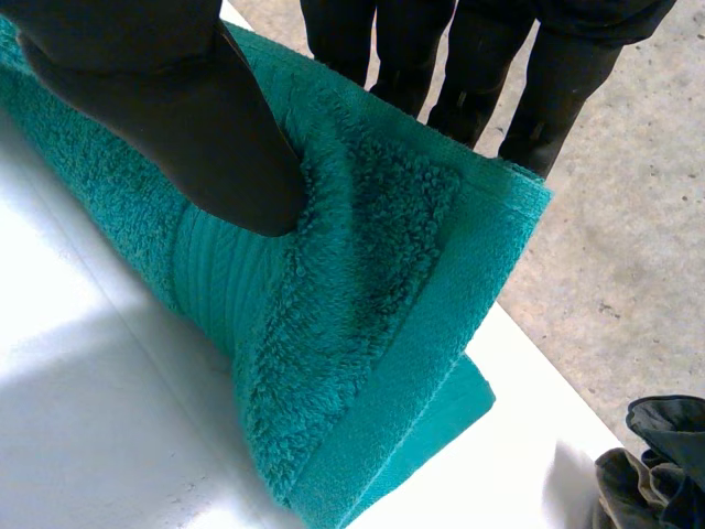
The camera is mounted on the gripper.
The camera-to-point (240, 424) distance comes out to 18 centimeters.
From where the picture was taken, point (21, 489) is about 12 centimeters away.
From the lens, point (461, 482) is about 26 centimeters away.
